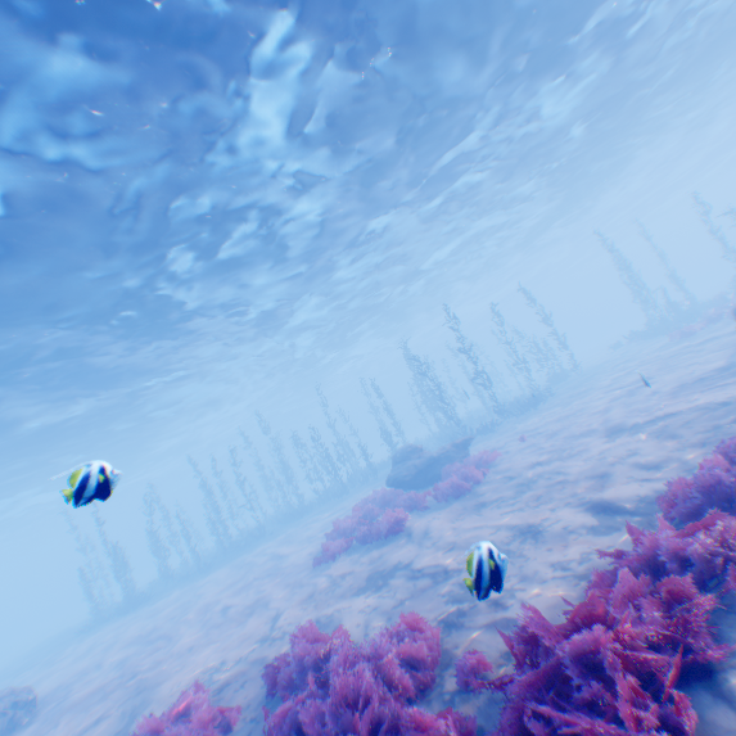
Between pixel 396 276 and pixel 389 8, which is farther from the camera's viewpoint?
pixel 396 276

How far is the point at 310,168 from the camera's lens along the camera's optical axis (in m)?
15.3

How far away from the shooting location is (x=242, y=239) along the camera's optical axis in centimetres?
1730

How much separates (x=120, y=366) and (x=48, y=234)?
40.5 feet

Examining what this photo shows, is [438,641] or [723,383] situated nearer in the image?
[438,641]

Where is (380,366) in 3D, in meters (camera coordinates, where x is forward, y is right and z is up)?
(74.35, 2.14, 0.28)

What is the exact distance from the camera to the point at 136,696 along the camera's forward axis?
9578 mm

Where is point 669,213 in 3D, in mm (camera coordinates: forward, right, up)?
(70122, 50062, 25725)

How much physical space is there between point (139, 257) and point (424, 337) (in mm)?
54534

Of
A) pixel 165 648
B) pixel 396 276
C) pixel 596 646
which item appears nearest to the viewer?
pixel 596 646

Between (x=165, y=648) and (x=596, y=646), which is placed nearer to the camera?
(x=596, y=646)

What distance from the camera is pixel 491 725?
4.04m

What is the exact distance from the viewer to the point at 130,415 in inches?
1251

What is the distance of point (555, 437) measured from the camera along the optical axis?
1445cm

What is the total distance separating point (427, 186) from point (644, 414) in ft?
48.2

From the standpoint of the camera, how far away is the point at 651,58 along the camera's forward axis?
20.1 m

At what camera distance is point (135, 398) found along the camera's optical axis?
2889cm

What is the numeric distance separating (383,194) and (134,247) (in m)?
11.2

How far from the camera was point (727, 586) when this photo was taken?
4.05 m

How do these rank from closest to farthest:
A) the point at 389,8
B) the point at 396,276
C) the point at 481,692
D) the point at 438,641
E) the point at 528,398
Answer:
the point at 481,692
the point at 438,641
the point at 389,8
the point at 528,398
the point at 396,276

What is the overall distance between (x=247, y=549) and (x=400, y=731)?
25.1 m

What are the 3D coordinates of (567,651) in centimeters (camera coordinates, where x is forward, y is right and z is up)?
(369, 172, -246)

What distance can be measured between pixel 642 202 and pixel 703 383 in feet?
163
